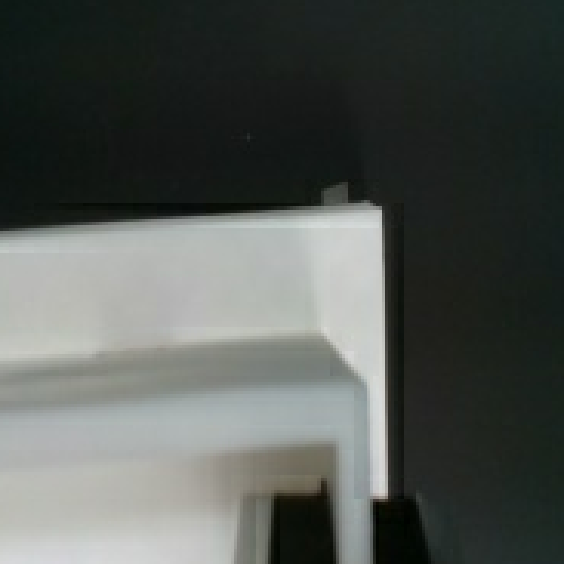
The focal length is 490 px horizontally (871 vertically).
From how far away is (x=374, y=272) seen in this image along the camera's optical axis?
0.15 meters

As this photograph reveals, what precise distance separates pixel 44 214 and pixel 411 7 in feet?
0.45

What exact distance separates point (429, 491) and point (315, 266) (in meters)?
0.07

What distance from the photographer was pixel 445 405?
182mm

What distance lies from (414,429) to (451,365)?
20mm

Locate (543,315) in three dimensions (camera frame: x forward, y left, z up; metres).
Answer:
(0.179, -0.098, -0.007)

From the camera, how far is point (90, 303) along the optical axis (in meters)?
0.15

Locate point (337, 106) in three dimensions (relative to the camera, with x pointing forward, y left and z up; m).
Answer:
(0.174, -0.020, 0.036)

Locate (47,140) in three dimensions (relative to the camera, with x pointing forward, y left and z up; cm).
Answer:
(17.7, 8.2, 2.8)

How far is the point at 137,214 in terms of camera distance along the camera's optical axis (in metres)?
0.18

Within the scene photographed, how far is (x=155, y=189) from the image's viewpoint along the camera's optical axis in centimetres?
17.8

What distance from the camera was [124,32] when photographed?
0.570 feet

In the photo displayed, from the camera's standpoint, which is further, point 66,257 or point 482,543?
point 482,543

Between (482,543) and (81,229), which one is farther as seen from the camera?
(482,543)

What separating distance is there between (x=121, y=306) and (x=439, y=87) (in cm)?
11.6

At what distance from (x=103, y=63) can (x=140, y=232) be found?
0.05m

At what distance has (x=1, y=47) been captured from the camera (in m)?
0.17

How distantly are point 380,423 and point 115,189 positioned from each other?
0.10 m

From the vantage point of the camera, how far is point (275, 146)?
0.18 m

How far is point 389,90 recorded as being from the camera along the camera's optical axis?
0.17m
